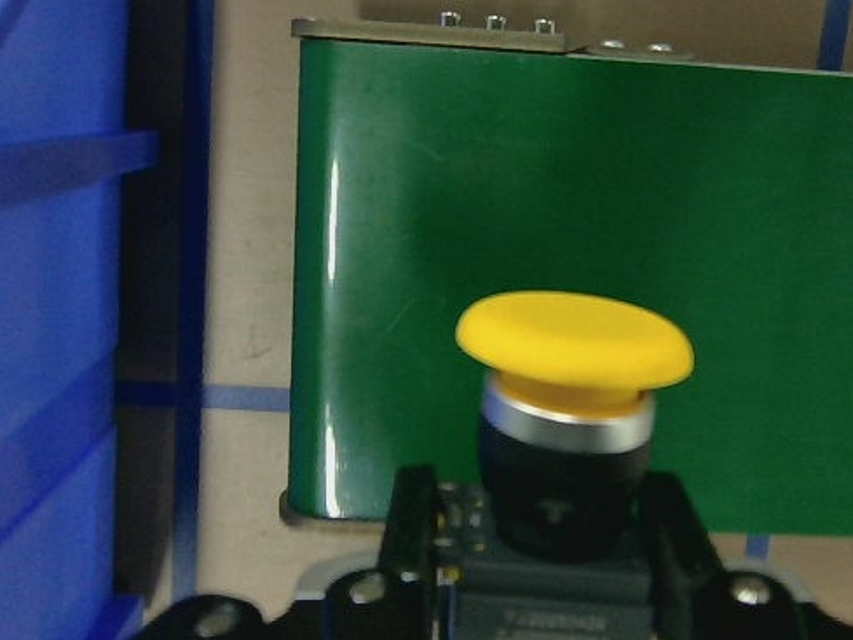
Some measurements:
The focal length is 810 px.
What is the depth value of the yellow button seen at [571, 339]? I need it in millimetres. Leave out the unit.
136
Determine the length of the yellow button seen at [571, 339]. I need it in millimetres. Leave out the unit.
42
